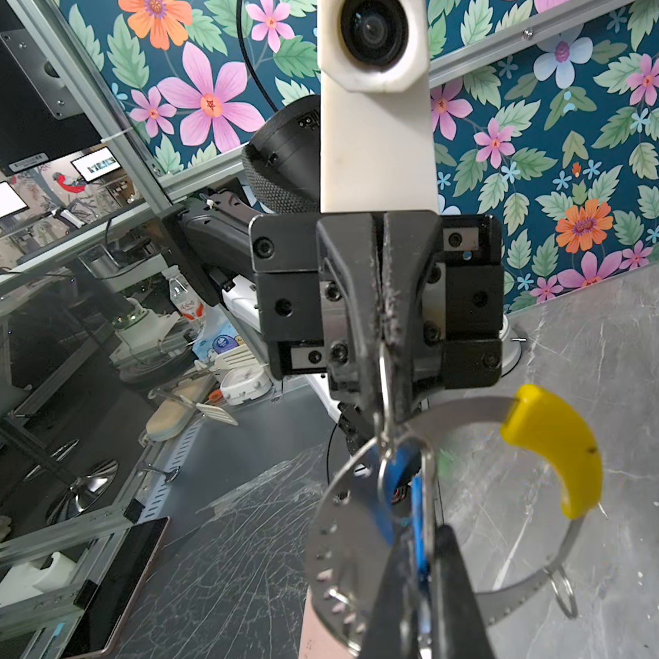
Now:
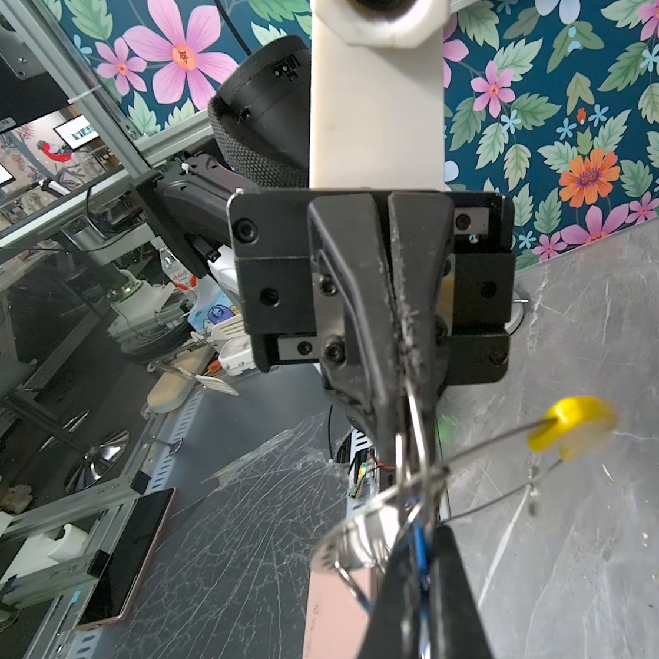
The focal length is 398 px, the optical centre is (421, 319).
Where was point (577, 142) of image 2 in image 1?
[572, 192]
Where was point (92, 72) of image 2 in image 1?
[125, 116]
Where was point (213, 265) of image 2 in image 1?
[227, 295]
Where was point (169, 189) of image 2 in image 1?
[194, 223]
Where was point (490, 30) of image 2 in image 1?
[493, 91]
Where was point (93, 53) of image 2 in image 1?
[128, 99]
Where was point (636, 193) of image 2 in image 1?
[629, 241]
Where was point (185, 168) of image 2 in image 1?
[209, 204]
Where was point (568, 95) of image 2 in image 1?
[564, 151]
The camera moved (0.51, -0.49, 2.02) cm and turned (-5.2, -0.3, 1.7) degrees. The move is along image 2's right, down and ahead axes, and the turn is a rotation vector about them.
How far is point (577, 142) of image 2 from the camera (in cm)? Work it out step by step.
In image 1: (572, 192)
Lens distortion: small, but non-square pixels can throw off triangulation
Depth ≈ 65.0 cm
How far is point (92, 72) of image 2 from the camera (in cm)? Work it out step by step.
In image 1: (125, 116)
Lens distortion: small, but non-square pixels can throw off triangulation
Depth ≈ 52.8 cm
